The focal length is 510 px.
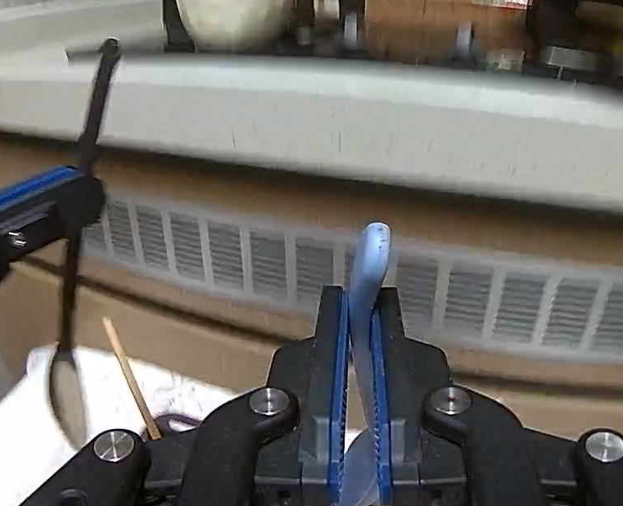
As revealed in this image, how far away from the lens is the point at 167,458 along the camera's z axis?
7.7 cm

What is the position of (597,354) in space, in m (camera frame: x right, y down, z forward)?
(0.205, 0.082, 0.324)

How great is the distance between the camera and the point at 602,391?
0.346 metres

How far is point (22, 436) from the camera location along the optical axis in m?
0.427

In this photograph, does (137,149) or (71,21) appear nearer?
(137,149)

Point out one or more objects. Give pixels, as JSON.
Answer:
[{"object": "pale blue plastic spoon", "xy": [367, 295]}]

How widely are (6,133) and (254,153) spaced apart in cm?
31.6

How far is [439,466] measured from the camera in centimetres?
7.4

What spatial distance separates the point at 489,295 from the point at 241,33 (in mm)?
287

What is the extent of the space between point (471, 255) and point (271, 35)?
255mm

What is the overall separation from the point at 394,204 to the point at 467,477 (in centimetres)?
26.7

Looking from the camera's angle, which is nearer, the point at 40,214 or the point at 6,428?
the point at 40,214

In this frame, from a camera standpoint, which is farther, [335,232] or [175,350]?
[175,350]

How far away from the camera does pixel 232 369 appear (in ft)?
1.534

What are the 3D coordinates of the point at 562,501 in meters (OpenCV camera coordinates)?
(0.037, 0.041, 0.066)

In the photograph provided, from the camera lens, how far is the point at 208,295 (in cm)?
42.7

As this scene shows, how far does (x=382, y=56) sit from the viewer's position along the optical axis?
345 millimetres

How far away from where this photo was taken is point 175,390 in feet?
1.600
